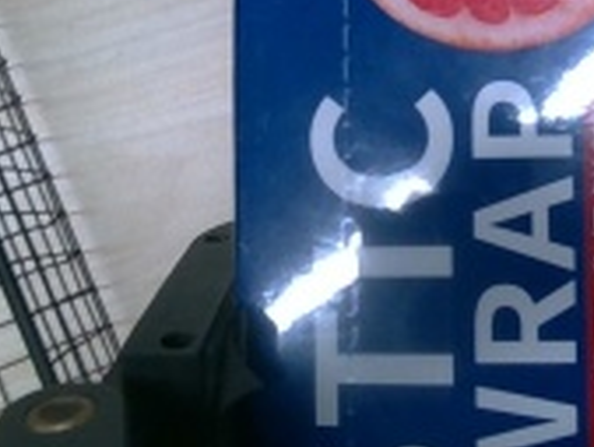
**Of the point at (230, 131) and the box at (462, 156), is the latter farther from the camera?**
no

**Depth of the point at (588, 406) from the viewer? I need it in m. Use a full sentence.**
In camera coordinates, the point at (588, 406) has a depth of 0.065m.

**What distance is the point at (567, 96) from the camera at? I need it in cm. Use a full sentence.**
The estimated depth of the point at (567, 96) from the camera is 6.6cm.

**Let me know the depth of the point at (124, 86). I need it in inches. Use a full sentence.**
The distance from the camera to the point at (124, 86) is 10.0in.

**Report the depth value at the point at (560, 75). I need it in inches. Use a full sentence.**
From where the picture was taken, the point at (560, 75) is about 2.6in away.

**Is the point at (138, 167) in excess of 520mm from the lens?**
no

